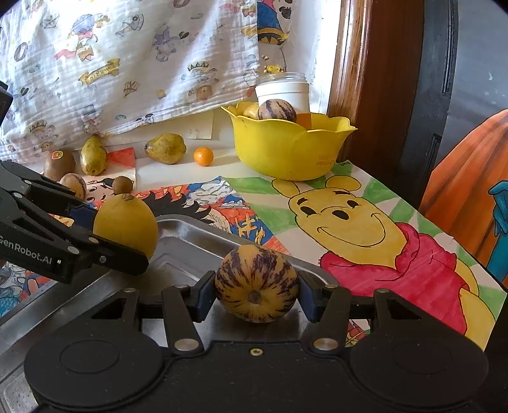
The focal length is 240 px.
When a scanner sweeps this picture from top to bottom, does it reach the small orange fruit near (203, 155) earlier than the striped fruit near (256, 284)?
yes

Suppose you list the objects from nearest to farthest relative to the camera. Is the small orange fruit near (203, 155) listed later than the striped fruit near (256, 284)?
yes

